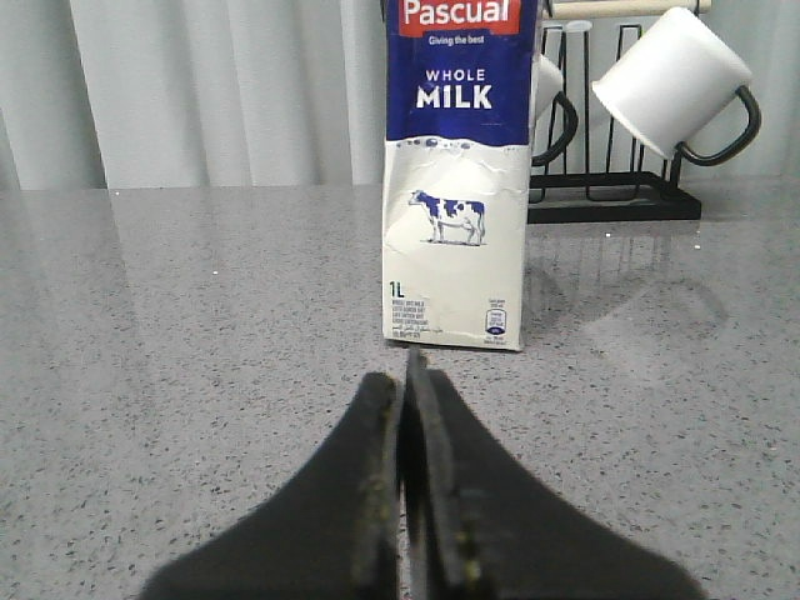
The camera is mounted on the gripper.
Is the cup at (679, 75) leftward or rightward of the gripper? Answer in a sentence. In this image, the cup at (679, 75) sits on the gripper's right.
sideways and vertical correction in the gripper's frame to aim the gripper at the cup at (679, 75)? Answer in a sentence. To center the cup at (679, 75) on the tool axis, the gripper moves 214 mm right and 49 mm up.
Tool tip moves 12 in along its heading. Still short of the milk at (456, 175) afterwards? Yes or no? no
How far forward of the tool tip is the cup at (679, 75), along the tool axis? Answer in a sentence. The axial distance from the jaws to the cup at (679, 75) is 387 mm.
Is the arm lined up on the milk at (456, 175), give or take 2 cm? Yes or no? no
